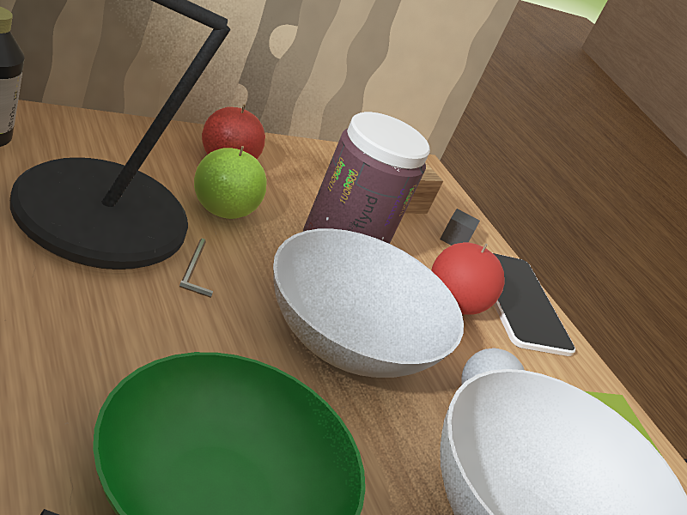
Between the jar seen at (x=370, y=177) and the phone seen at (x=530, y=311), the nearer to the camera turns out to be the jar.
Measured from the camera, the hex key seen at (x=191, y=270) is 28.4 inches away.
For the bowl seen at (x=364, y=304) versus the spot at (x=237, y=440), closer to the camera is the spot at (x=237, y=440).
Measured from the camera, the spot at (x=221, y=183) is 30.5 inches away.
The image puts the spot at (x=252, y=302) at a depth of 28.6 inches.
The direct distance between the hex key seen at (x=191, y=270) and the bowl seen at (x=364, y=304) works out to 6.6 inches.
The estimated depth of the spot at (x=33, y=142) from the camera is 31.6 inches.
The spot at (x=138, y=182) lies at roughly 30.8 inches from the camera.
